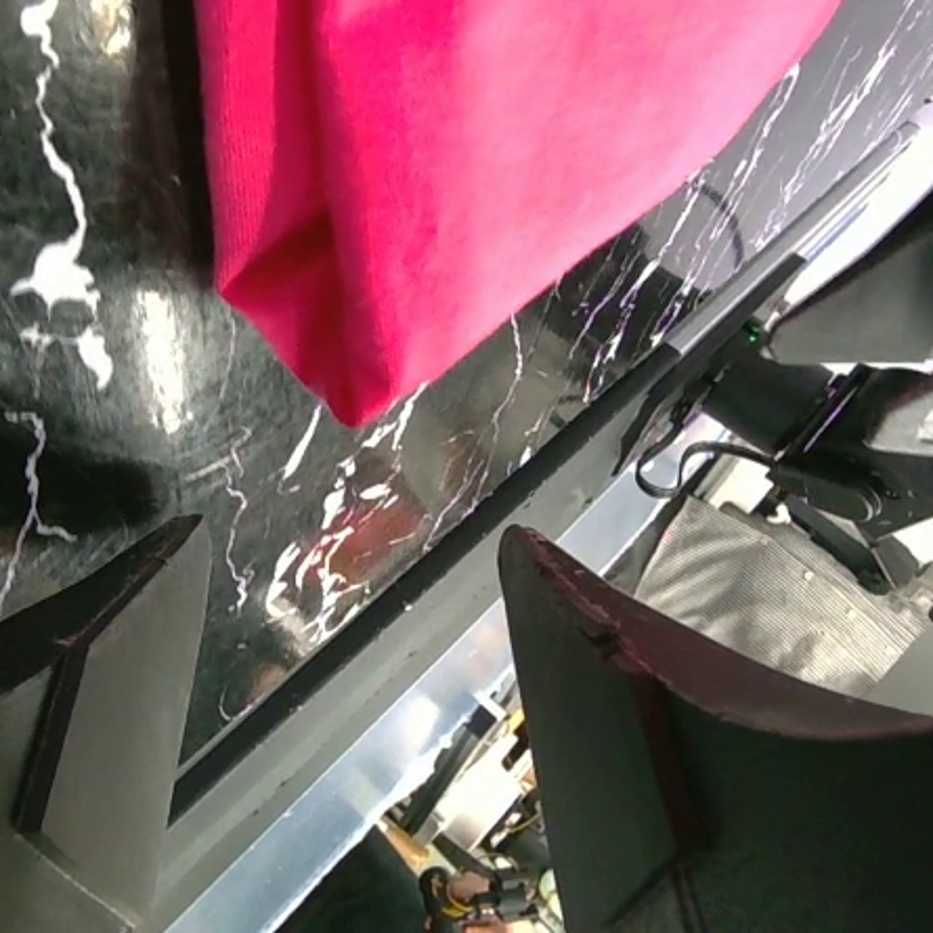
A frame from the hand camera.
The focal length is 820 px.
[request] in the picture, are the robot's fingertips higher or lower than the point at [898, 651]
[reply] Higher
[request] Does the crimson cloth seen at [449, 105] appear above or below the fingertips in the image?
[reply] Above
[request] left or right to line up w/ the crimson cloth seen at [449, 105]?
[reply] Right
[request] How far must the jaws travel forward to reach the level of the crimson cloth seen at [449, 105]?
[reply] About 10mm
